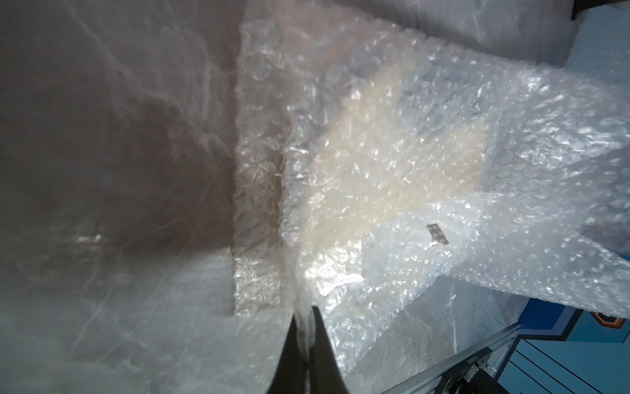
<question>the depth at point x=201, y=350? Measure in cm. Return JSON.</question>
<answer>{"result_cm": 11.9}</answer>
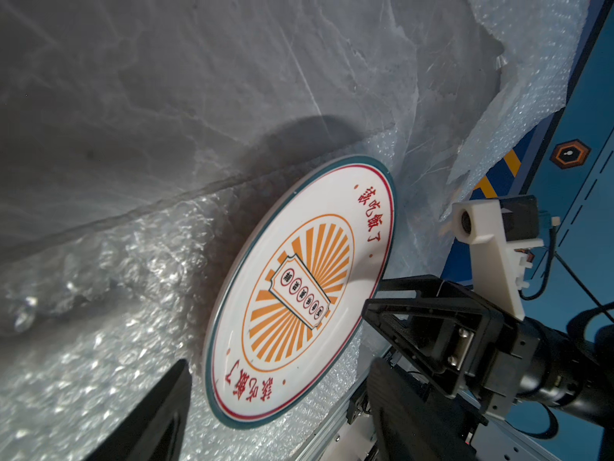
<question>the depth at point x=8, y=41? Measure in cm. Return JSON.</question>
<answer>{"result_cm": 5.3}</answer>
